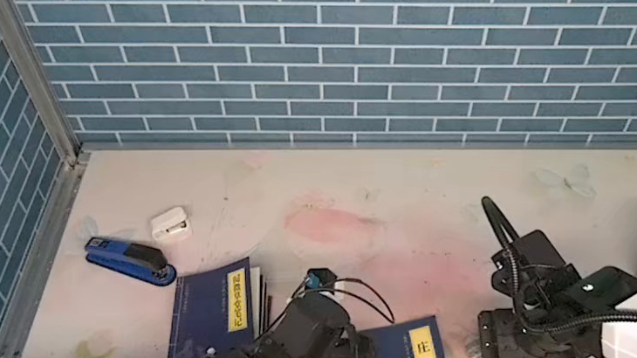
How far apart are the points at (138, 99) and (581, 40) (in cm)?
79.7
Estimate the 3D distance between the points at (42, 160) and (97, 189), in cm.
12.0
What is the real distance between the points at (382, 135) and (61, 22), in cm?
59.9
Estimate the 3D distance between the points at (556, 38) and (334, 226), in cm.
49.7
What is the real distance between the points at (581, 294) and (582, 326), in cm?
3.0
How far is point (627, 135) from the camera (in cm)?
126.5
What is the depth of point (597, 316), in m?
0.590
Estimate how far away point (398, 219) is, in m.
1.127
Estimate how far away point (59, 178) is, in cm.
124.4
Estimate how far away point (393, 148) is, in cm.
127.2
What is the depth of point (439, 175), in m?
1.207
